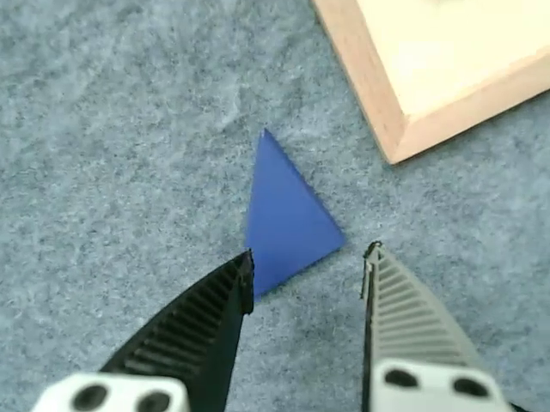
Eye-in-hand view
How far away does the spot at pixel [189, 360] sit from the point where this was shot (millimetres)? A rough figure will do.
Depth: 85 mm.
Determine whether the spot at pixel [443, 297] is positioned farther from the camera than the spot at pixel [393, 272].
yes
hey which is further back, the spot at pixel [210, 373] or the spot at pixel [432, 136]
The spot at pixel [432, 136] is further away.
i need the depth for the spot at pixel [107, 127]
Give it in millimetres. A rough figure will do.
I'd estimate 127 mm.
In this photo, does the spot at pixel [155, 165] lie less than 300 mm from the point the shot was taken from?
yes
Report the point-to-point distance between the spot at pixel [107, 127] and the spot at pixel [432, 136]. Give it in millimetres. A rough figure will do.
Close to 102 mm.
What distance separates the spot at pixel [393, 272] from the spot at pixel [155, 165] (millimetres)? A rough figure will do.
84 mm
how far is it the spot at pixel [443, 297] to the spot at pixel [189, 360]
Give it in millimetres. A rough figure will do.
Approximately 101 mm.
